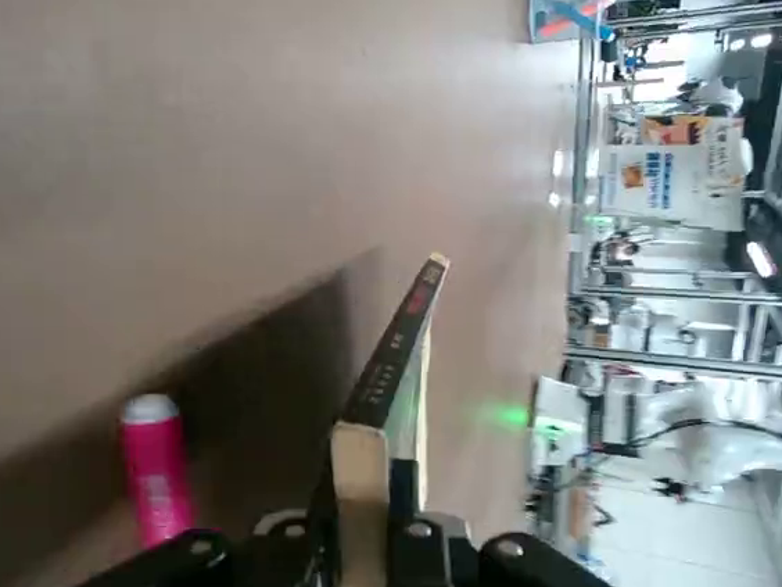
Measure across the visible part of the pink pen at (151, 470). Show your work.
Real size ~ 1.8 cm
Edge pixels: (128, 473), (184, 466)
Size in pixels = sqrt((184 - 128)**2 + (473 - 466)**2) = 56 px
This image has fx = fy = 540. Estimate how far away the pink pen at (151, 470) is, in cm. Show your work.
Distance from the camera = focal length * real size / size in pixels = 540 * 1.8 / 56 = 17.4 cm
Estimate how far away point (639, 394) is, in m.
1.122
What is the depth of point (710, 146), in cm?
122.6
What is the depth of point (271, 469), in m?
0.255
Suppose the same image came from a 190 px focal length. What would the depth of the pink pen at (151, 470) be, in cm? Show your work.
Distance from the camera = focal length * real size / size in pixels = 190 * 1.8 / 56 = 6.1 cm
